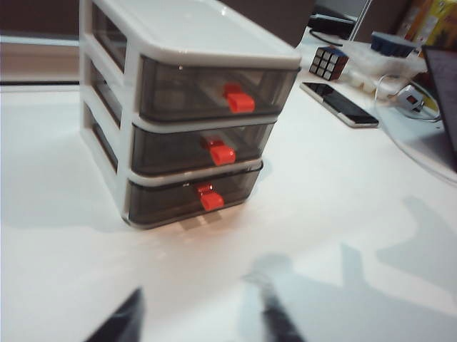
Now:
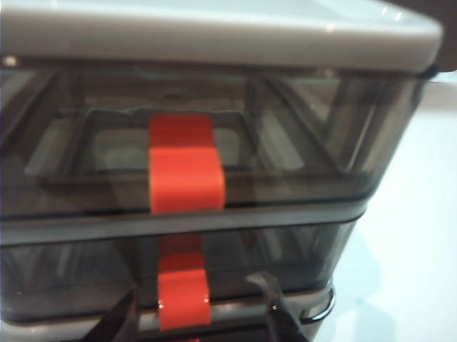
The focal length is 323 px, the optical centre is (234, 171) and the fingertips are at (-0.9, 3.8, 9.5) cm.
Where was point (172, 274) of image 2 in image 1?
[216, 146]
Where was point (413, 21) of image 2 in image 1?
[294, 53]
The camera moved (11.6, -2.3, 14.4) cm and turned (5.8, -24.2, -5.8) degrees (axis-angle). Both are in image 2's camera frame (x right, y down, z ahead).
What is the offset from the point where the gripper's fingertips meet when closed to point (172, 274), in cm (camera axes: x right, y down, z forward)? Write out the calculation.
Match in image 1: (216, 146)
Lens distortion: small
Corrected for the turn = (216, 146) rotated by (-5.8, 24.2, 5.8) degrees = (359, 184)
Disparity in x = 359 − 172 = 187 px
Pixels from centre = 359 − 234 = 125 px
Depth = (focal length × move right − pixels from centre × move ahead) / disparity = (323 × 11.6 − 125 × 14.4) / 187 = (3746.8 − 1800) / 187 = 1946.8 / 187 = 10.4 cm
Right of the camera = (x − centre x) × depth / focal length = (172 − 234) × 10.4 / 323 = -2.0 cm
Down from the camera = (y − centre y) × depth / focal length = (274 − 171) × 10.4 / 323 = 3.3 cm
Offset = (right, down, depth) − fingertips = (-2.0, 3.3, 10.4) − (-0.9, 3.8, 9.5) = (-1.1, -0.5, 0.9) cm
Between the fingers? maybe
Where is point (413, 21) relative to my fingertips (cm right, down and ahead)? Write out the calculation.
Match in image 1: (294, 53)
Lens distortion: small
Corrected for the turn = (294, 53) rotated by (-5.8, 24.2, 5.8) degrees = (466, 85)
Disparity in y = 85 − 21 = 64 px
Pixels from centre = 85 − 171 = -86 px
Depth = (focal length × move down − pixels from centre × move ahead) / disparity = (323 × (-2.3) − (-86) × 14.4) / 64 = (-742.9 − (-1238.4)) / 64 = 495.5 / 64 = 7.7 cm
Right of the camera = (x − centre x) × depth / focal length = (413 − 234) × 7.7 / 323 = 4.3 cm
Down from the camera = (y − centre y) × depth / focal length = (21 − 171) × 7.7 / 323 = -3.6 cm
Offset = (right, down, depth) − fingertips = (4.3, -3.6, 7.7) − (-0.9, 3.8, 9.5) = (5.2, -7.4, -1.8) cm
Between the fingers? no
